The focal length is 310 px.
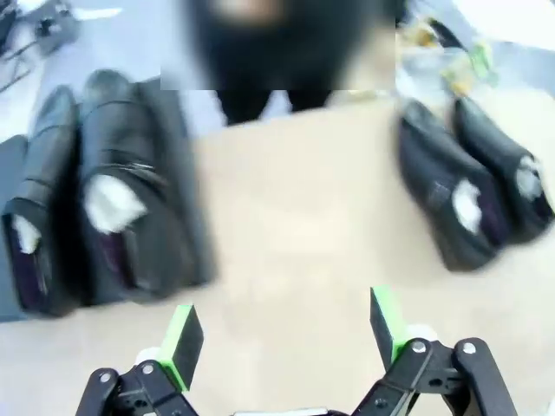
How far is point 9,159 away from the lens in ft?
1.006

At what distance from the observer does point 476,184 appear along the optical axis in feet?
1.084

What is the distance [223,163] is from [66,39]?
2.193 metres

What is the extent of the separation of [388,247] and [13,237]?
457 mm

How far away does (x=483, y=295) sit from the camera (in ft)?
1.226

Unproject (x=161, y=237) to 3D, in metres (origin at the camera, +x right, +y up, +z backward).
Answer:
(-0.104, -0.021, -0.264)

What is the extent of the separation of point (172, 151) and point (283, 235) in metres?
0.172

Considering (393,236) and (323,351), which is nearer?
(323,351)

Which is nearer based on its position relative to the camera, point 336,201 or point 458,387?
point 458,387

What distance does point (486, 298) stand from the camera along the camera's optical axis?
37.3cm

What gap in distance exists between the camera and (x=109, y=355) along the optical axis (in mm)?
358

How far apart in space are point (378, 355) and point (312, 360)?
85 millimetres

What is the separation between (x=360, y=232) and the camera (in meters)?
0.399

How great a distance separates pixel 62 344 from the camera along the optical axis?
0.359 m

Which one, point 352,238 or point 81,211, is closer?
point 81,211

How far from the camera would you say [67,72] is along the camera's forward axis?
1.547 meters

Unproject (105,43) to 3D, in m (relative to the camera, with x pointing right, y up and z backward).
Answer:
(-1.104, 1.080, -1.577)

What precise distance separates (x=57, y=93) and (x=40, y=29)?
2.034m

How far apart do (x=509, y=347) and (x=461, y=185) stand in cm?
27.0

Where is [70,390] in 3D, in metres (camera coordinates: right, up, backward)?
(-0.311, -0.264, -0.341)

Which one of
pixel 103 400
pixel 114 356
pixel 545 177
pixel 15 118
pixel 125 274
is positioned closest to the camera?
pixel 103 400

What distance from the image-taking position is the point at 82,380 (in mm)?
346

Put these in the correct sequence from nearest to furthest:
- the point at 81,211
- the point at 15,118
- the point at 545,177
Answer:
the point at 81,211
the point at 545,177
the point at 15,118
